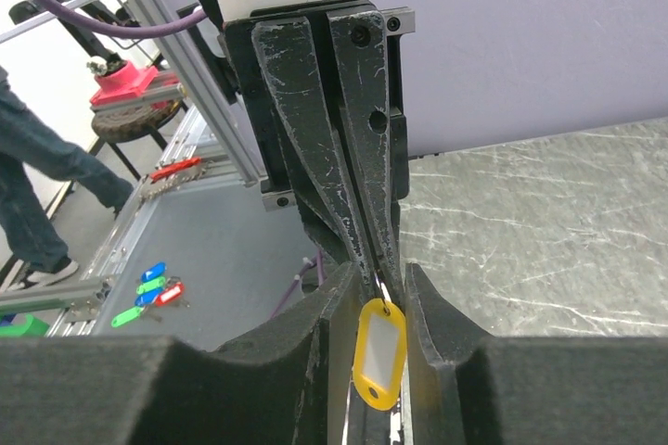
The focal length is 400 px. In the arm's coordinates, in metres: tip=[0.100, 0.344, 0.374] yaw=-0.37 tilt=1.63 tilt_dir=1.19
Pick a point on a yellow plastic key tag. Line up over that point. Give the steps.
Yellow plastic key tag: pixel (380, 345)
Where the gripper would land: (384, 283)
Gap right in the image ≈ -0.004 m
Gap up in the image ≈ -0.019 m
Image right, in the arm's axes = (cos(yaw), sin(yaw)) = (cos(-0.37), sin(-0.37)) = (0.932, -0.362)
Image up, in the arm's axes = (-sin(yaw), cos(yaw)) = (0.362, 0.932)
Move = gap right * image right + gap up * image up = -0.004 * (0.932, -0.362) + (-0.019) * (0.362, 0.932) = (-0.011, -0.016) m
Goal = tip + move = (0.100, 0.344) + (-0.011, -0.016) = (0.089, 0.328) m
Distance to move = sqrt((-0.011)^2 + (-0.016)^2) = 0.019 m
Lined up already (within 0.02 m)? 0.019 < 0.02, so yes
